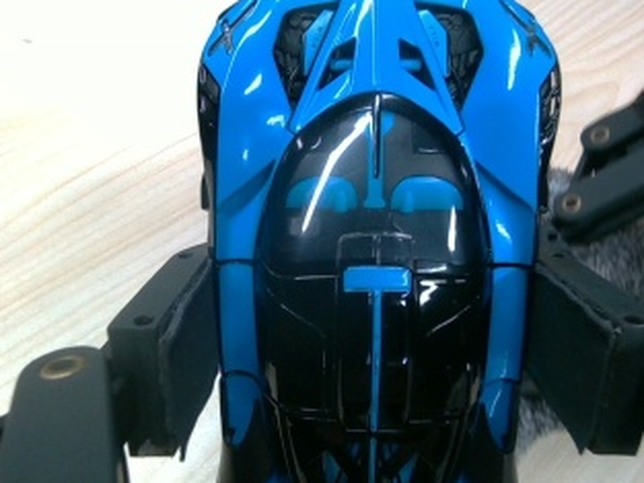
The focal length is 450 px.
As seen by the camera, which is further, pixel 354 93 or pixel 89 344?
pixel 89 344

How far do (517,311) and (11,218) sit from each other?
216 mm

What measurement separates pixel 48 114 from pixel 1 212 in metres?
0.06

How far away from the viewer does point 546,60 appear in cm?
7.4

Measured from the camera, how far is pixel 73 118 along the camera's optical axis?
230mm

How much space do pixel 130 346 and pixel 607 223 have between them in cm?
13.1

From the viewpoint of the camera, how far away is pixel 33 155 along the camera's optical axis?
0.22 metres

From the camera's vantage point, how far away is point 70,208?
0.21 m

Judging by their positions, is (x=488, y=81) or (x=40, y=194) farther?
(x=40, y=194)

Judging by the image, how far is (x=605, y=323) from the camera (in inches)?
2.40

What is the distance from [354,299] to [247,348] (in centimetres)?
2.2

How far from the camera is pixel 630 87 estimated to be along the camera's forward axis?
29.6 cm

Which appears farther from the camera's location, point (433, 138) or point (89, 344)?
point (89, 344)

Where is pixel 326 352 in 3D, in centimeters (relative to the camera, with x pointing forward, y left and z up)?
(7.2, -0.1, -1.8)

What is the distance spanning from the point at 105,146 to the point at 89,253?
60 mm

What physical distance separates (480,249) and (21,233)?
204 millimetres

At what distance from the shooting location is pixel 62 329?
182mm

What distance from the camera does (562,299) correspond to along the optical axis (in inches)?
2.77

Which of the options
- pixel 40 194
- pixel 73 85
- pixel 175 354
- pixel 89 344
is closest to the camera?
pixel 175 354

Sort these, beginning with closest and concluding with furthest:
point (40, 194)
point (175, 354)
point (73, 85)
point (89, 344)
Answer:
point (175, 354) → point (89, 344) → point (40, 194) → point (73, 85)

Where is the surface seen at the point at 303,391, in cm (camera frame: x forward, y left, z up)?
(7.3, 0.3, -2.5)

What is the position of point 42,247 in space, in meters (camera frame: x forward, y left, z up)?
(0.197, 0.125, -0.003)

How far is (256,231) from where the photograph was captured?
0.08 metres
